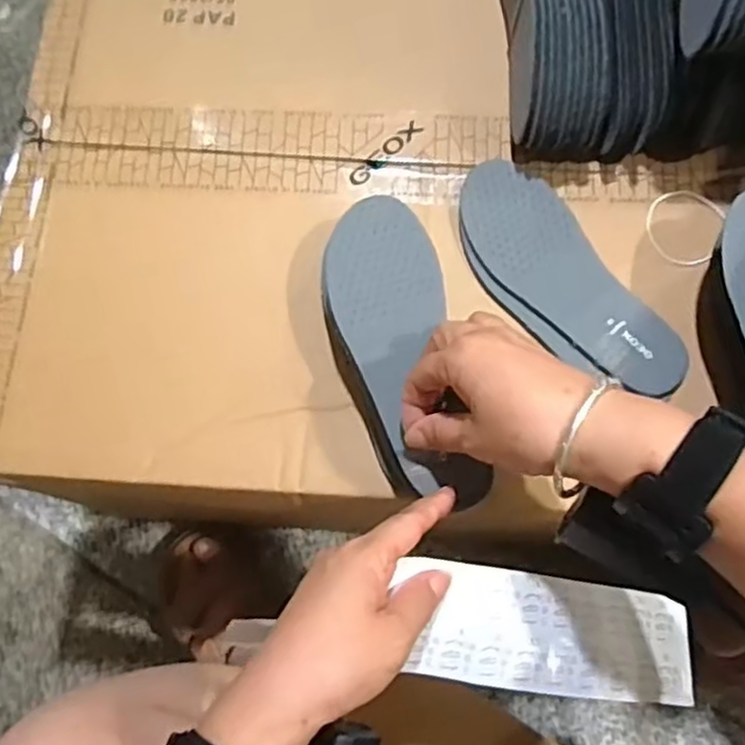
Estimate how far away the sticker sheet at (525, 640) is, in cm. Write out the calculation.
Endpoints: (391, 585), (689, 630)
True size: about 16.9 cm
Apparent size = sqrt((689 - 391)^2 + (630 - 585)^2) = 301 px
Focal length: about 720 px
Distance from the camera = focal length * true size / apparent size = 720 * 16.9 / 301 = 40.4 cm
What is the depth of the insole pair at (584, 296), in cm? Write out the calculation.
Endpoints: (468, 173), (662, 398)
True size: about 19.7 cm
Apparent size = sqrt((662 - 468)^2 + (398 - 173)^2) = 297 px
Distance from the camera = focal length * true size / apparent size = 720 * 19.7 / 297 = 47.8 cm
